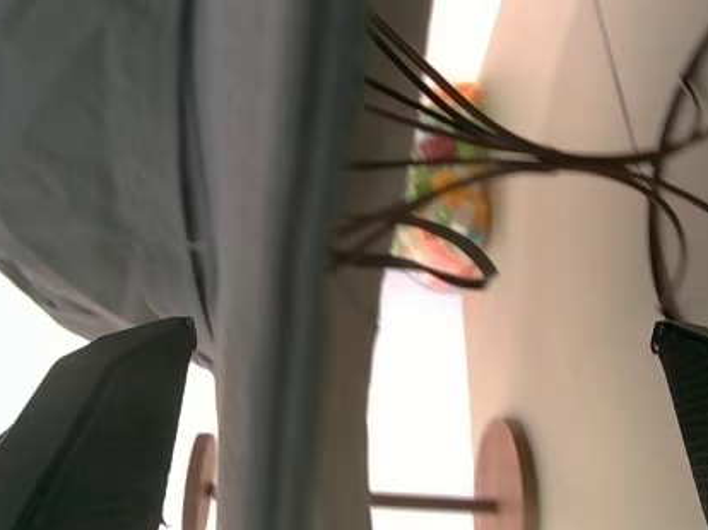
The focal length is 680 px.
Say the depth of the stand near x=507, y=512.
Close to 50.6cm.
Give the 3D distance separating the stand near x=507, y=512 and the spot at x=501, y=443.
Just about 5.4cm.
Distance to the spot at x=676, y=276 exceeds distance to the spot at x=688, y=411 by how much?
Roughly 22.4cm.
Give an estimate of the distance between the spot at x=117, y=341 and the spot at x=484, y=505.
Around 49.5cm, point to point.
